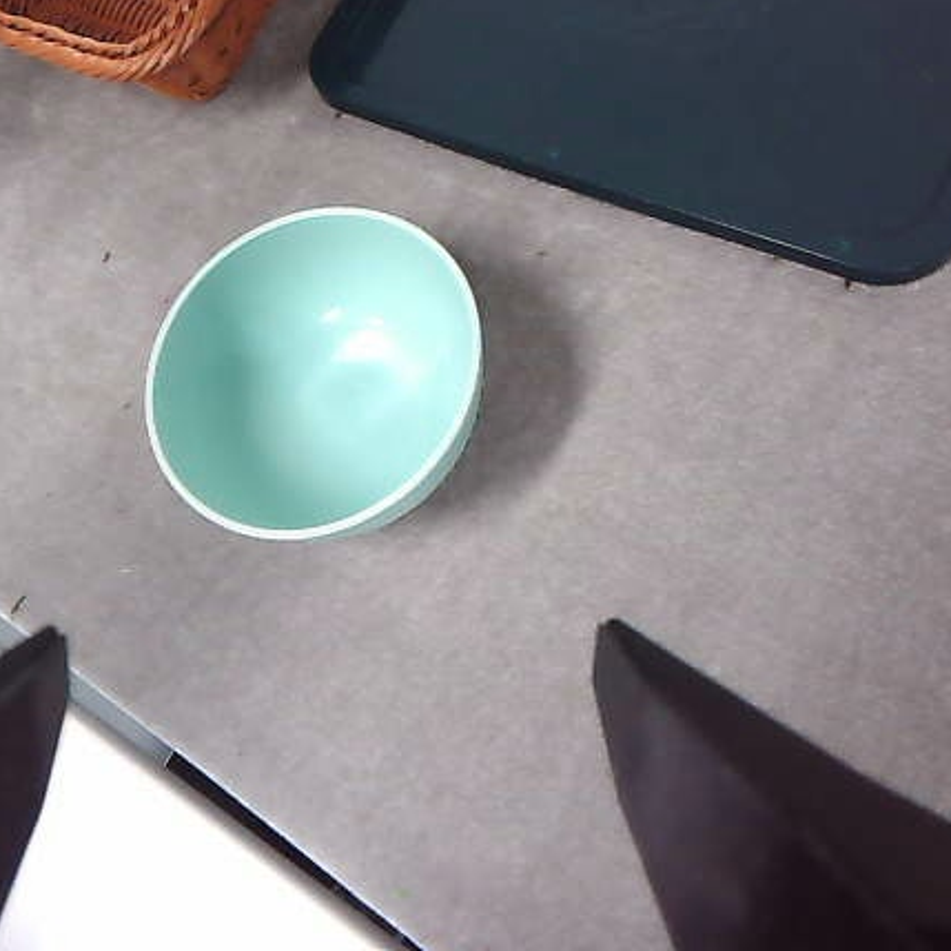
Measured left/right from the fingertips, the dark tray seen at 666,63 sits 12.8 cm to the right.
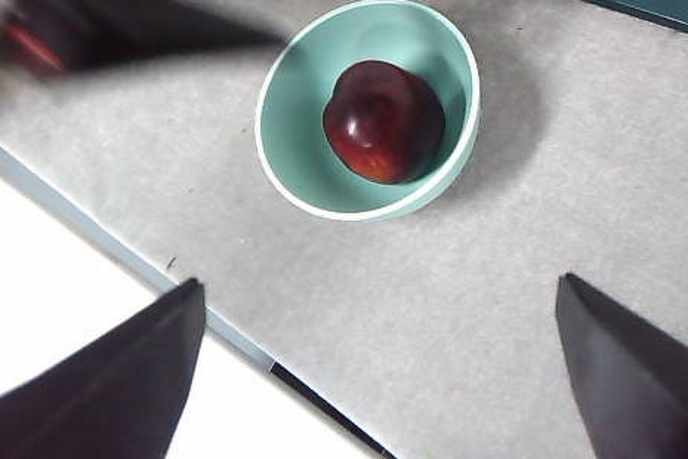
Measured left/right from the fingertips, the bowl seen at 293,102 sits 5.0 cm to the left.
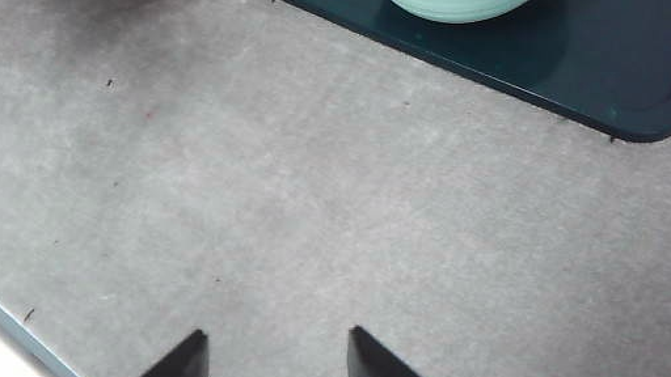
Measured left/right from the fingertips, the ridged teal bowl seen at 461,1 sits 8.8 cm to the right.
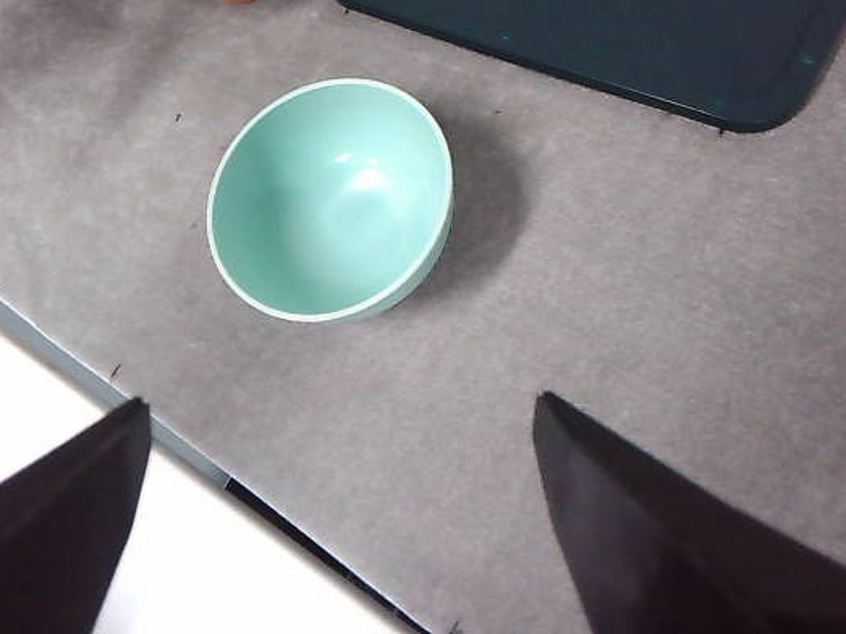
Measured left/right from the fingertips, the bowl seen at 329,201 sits 0.7 cm to the left.
